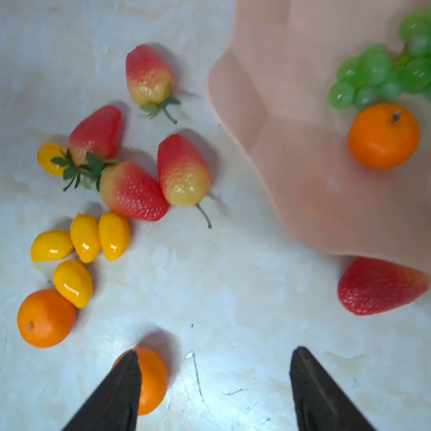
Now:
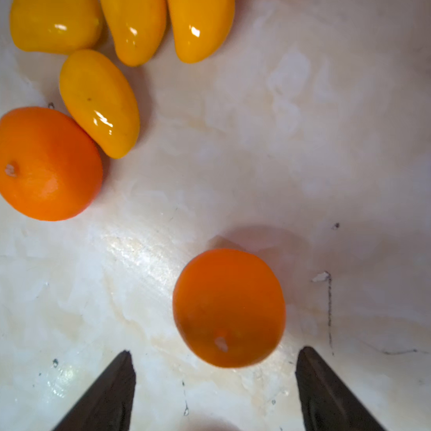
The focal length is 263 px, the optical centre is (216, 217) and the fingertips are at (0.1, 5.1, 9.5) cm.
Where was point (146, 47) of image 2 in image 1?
[92, 255]
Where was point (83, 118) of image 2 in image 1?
[64, 292]
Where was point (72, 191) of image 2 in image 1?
[59, 330]
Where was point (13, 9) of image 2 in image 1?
[33, 245]
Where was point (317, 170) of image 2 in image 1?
[178, 298]
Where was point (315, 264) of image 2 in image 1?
[185, 348]
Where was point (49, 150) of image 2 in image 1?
[48, 313]
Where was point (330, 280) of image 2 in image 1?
[194, 356]
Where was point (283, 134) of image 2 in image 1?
[161, 283]
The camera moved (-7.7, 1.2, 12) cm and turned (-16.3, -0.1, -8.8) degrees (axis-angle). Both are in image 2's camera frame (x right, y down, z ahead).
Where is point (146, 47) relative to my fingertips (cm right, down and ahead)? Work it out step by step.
In image 1: (92, 255)
Lens distortion: small, but non-square pixels can throw off triangulation
Depth by eye ≈ 10.1 cm
Right of the camera ≈ -2.7 cm
Down from the camera ≈ -6.1 cm
From the fingertips = (right, down, depth) - fingertips = (-2.7, -6.1, 10.1) - (0.1, 5.1, 9.5) = (-2.8, -11.2, 0.6) cm
If I closed now, would that point be between the fingertips? no
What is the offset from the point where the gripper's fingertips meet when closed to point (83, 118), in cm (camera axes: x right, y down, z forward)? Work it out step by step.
In image 1: (64, 292)
Lens distortion: small, but non-square pixels can throw off triangulation
Depth by eye ≈ 10.3 cm
Right of the camera ≈ -5.2 cm
Down from the camera ≈ -3.6 cm
From the fingertips = (right, down, depth) - fingertips = (-5.2, -3.6, 10.3) - (0.1, 5.1, 9.5) = (-5.3, -8.7, 0.8) cm
If I closed now, would that point be between the fingertips? no
